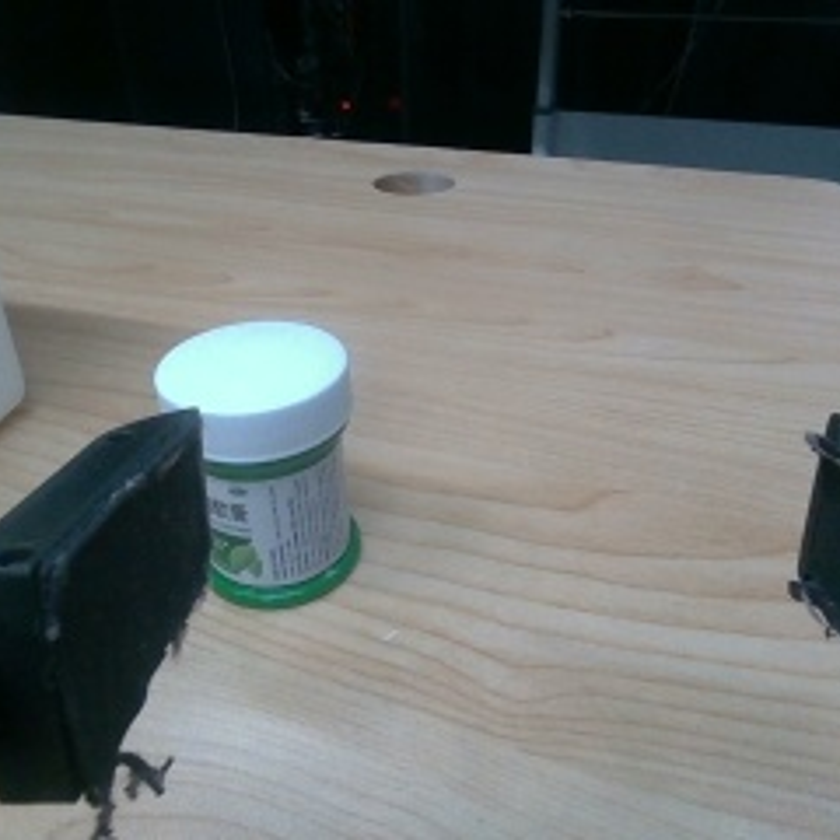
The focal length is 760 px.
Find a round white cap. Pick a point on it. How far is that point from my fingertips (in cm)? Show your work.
Where the fingertips would meet: at (489, 463), depth ≈ 11.2 cm
Round white cap: at (257, 372), depth ≈ 15.8 cm
Forward = object depth − fingertip depth = 15.8 − 11.2 = 4.6 cm
Right of the fingertips ≈ -4.4 cm
Down from the fingertips ≈ -1.6 cm
Total distance = √(forward² + right² + down²) = √(4.6² + (-4.4)² + (-1.6)²) = 6.6 cm
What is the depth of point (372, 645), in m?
0.164
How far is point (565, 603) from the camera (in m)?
0.174
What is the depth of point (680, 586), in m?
0.179
